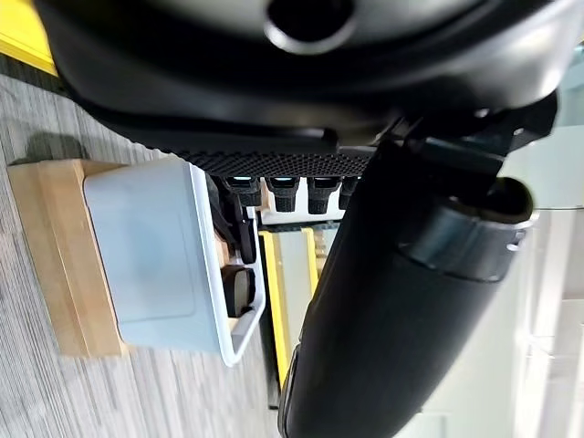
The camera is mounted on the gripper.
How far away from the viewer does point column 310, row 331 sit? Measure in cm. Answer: around 7.7 centimetres
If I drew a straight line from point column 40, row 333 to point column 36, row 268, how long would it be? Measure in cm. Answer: around 15.6 centimetres
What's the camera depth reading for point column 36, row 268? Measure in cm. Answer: around 66.3 centimetres
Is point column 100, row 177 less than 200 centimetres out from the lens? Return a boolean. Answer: true
